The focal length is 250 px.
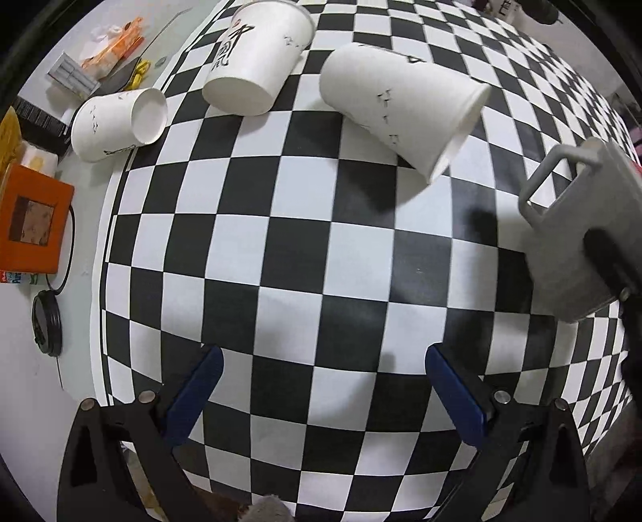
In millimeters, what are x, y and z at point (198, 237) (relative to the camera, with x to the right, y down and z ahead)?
(-78, -22, 141)

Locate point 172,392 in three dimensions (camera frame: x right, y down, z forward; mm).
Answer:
(-52, 42, 66)

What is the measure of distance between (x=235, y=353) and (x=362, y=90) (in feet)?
0.535

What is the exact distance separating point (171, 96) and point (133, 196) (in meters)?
0.106

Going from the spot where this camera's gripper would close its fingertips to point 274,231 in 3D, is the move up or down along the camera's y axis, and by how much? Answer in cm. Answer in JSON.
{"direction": "up", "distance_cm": 5.8}

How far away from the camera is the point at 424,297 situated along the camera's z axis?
129 millimetres

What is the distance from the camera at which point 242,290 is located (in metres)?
0.136

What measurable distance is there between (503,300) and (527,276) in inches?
1.11

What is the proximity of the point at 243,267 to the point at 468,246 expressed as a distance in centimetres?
13.5

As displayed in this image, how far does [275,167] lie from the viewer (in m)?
0.141

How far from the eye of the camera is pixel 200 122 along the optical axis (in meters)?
0.149

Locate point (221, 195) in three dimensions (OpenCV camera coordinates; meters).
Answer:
(-0.064, -0.048, 0.142)

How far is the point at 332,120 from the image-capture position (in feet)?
0.463

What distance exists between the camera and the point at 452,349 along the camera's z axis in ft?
0.413

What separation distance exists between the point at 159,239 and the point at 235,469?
173 mm

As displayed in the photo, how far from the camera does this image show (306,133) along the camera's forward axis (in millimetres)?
141

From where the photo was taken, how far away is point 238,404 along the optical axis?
0.131m

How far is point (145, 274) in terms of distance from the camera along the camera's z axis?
14.2 centimetres

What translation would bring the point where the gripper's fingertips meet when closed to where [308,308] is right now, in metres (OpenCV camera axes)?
(-0.007, -0.015, 0.002)

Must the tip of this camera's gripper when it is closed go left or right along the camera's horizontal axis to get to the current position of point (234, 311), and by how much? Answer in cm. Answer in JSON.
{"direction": "left", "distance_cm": 5.1}

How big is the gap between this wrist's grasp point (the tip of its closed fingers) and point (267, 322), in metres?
0.032

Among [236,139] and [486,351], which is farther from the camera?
[236,139]

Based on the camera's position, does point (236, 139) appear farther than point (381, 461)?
Yes

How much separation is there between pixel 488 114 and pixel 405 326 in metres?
0.183
